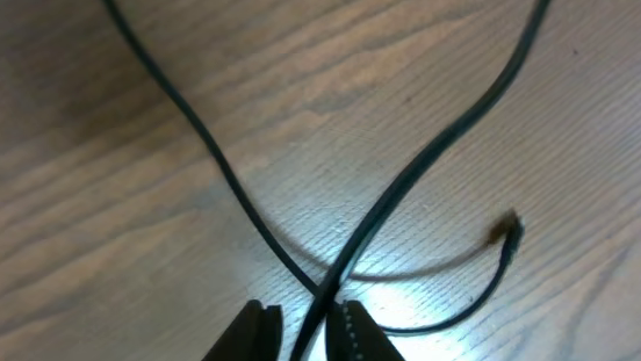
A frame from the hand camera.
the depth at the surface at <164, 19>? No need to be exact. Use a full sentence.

Measured from the camera, the surface at <164, 19> is 183 millimetres away.

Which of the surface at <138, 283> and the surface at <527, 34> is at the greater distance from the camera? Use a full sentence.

Comparing the surface at <527, 34> and the surface at <138, 283>, the more distant object is the surface at <527, 34>.

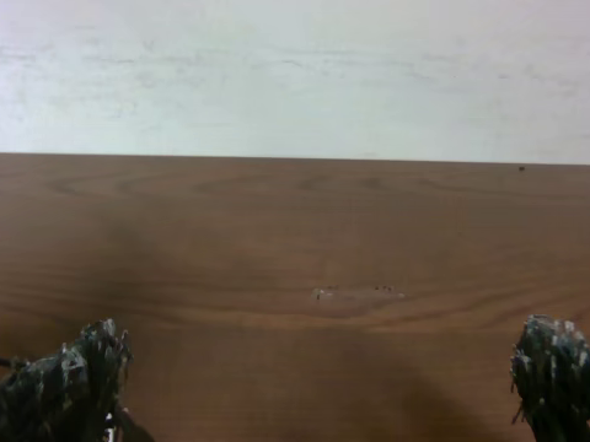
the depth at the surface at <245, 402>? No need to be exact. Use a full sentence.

Measured from the camera, the surface at <245, 402> is 261 millimetres away.

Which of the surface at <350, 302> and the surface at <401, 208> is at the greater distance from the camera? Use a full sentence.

Comparing the surface at <401, 208> and the surface at <350, 302>, the more distant object is the surface at <401, 208>.

